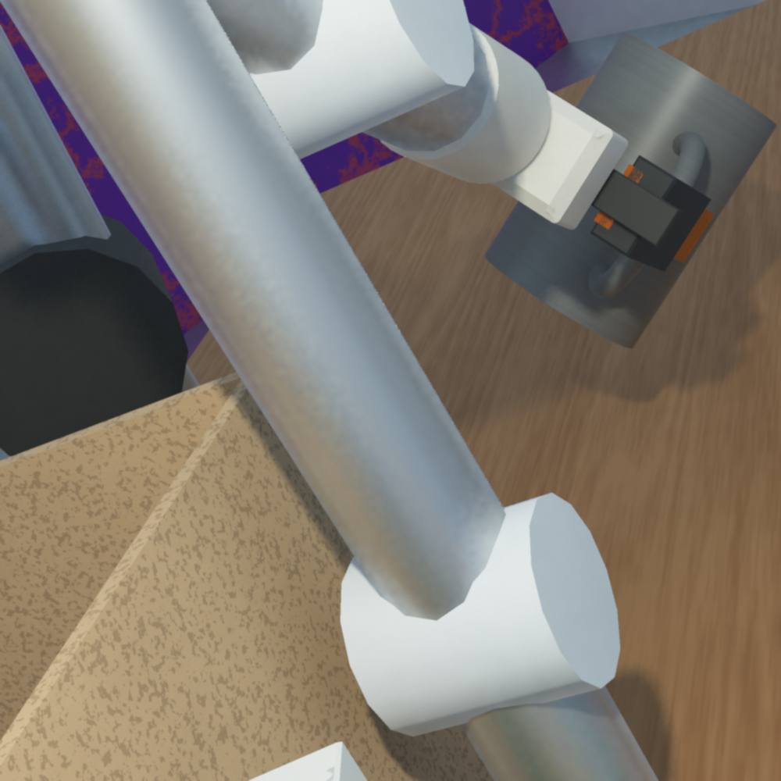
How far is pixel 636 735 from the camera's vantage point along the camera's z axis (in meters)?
0.646

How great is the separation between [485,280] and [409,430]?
742mm

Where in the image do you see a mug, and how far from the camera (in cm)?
(665, 133), 70.8 cm

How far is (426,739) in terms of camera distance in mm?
532

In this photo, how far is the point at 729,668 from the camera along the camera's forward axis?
0.654 meters

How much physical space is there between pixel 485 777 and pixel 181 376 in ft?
0.983

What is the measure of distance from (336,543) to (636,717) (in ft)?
0.630

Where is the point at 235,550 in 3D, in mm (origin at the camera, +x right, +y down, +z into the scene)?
(-43, 45, 472)

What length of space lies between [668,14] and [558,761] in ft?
13.350

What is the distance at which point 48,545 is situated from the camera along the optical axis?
22.46 inches

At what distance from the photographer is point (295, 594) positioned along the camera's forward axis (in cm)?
49.2

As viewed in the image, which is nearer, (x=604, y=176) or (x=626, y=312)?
(x=604, y=176)

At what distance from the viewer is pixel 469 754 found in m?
0.554

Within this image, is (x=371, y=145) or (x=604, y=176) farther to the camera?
(x=371, y=145)

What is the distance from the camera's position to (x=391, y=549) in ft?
1.461

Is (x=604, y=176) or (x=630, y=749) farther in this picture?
(x=604, y=176)

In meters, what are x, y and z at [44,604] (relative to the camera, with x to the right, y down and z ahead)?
(-0.119, 0.073, 0.585)

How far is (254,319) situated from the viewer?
41.7 centimetres
